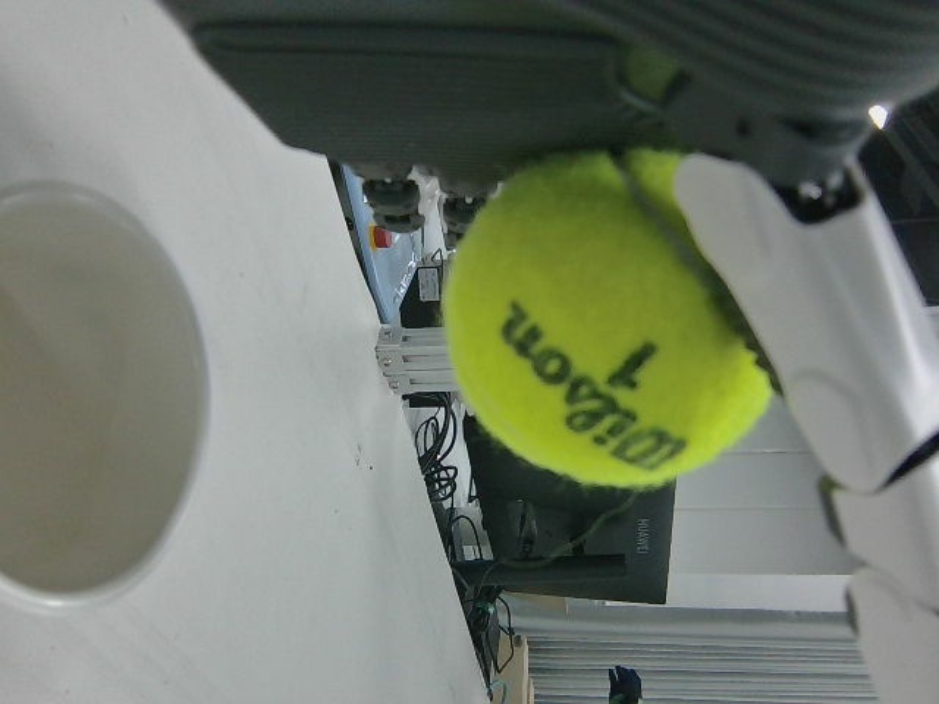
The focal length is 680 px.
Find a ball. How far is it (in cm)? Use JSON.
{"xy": [597, 358], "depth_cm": 9.8}
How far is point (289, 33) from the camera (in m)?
0.080
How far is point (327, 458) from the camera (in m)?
0.539
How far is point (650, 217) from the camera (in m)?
0.097
